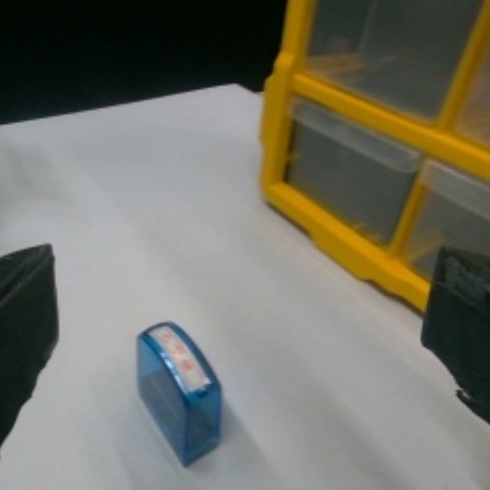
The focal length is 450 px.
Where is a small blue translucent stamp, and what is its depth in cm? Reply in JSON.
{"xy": [178, 384], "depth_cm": 19.3}
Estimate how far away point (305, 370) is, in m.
0.267
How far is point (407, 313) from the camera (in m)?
0.306
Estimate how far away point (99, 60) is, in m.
0.564
